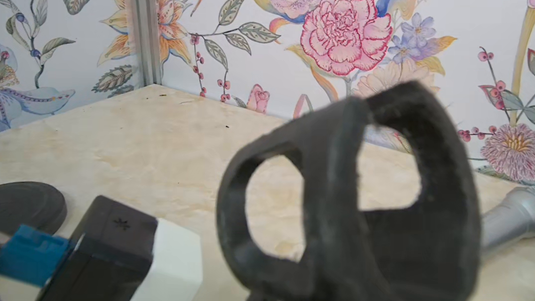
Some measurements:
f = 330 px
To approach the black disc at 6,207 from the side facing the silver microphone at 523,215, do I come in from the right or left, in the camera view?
right
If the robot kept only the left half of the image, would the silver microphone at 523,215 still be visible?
no
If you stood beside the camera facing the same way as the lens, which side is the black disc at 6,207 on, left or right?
left
